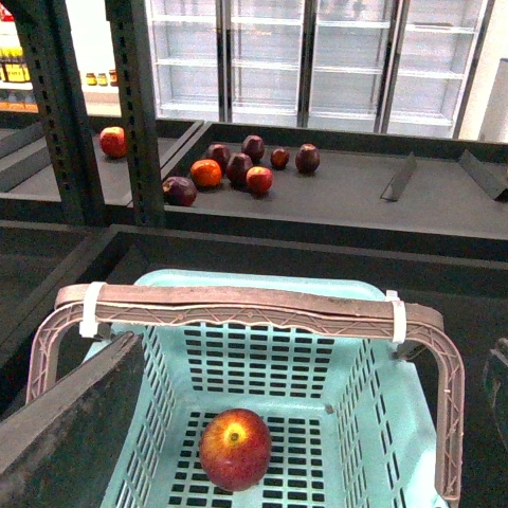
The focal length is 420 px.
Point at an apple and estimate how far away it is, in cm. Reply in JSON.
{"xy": [236, 449], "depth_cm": 42.8}
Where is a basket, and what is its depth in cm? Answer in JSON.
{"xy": [403, 424], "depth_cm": 33.4}
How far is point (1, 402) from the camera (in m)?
0.506
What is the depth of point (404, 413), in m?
0.336
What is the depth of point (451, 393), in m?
0.259
